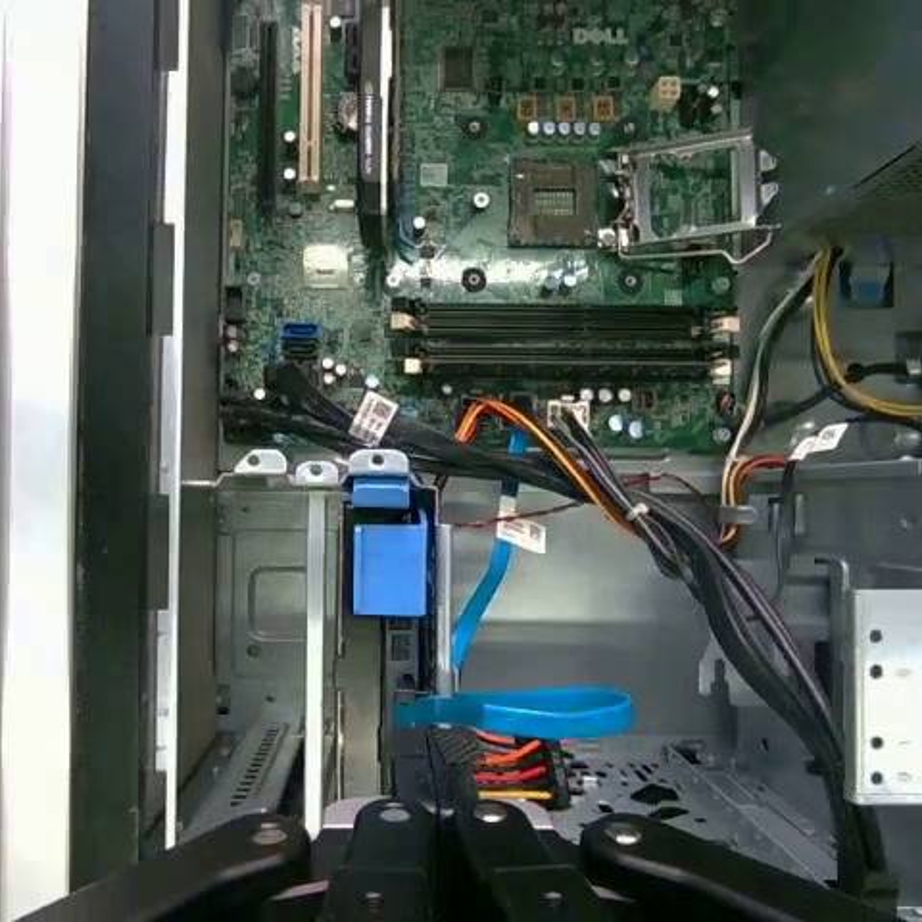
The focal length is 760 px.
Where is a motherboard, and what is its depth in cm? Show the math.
Location: (436, 202)
Edge pixels: (226, 218), (730, 226)
Span in pixels = sqrt((730 - 226)^2 + (226 - 218)^2) = 504 px
Real span ≈ 23.4 cm
Distance = focal length * real span / span in pixels = 760 * 23.4 / 504 = 35.3 cm
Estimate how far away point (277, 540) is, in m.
0.376
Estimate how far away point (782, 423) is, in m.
0.370
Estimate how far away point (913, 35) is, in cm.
25.0
